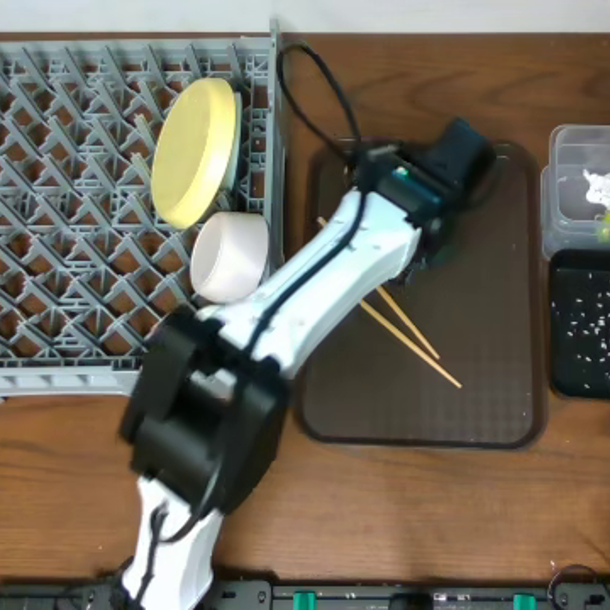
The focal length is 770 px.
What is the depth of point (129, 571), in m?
0.650
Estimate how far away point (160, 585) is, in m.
0.629
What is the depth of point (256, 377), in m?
0.470
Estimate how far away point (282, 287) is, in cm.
51.9
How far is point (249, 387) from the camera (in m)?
0.467
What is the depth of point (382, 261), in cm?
57.0
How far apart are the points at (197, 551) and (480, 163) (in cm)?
40.6
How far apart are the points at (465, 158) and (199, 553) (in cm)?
39.6
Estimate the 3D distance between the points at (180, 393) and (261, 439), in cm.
7.4
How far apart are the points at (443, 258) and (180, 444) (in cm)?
37.5
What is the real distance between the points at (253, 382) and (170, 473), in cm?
10.1
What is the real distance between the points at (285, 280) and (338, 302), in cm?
4.0
